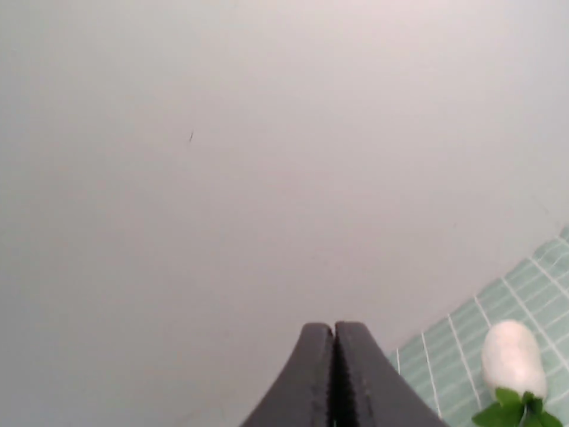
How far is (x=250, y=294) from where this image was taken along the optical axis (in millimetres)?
718

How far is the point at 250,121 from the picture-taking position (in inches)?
24.90

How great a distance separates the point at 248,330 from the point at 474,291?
31.8cm

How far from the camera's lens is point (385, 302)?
72.7 cm

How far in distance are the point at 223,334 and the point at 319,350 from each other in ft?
2.178

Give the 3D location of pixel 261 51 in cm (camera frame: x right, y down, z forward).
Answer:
(-2.6, -18.0, 60.5)

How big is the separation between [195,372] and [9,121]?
1.312ft

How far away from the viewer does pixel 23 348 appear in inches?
29.24

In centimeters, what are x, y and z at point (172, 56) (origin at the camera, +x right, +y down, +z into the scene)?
(-12.2, -17.3, 60.5)

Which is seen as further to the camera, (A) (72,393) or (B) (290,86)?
(A) (72,393)

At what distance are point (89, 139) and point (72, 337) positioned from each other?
0.277 metres

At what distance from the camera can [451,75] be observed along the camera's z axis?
2.032ft

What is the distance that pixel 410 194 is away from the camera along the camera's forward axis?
67.0 centimetres

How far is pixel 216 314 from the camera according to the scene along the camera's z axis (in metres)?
0.729

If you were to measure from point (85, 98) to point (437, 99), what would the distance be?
401 mm

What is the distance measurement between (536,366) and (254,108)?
1.311ft

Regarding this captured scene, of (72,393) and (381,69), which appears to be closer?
(381,69)

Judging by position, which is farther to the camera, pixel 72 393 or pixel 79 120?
pixel 72 393

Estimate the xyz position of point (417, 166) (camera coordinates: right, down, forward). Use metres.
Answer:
(0.164, -0.058, 0.657)

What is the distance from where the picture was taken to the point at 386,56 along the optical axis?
611mm

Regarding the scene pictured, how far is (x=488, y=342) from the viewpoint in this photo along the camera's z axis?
513 mm
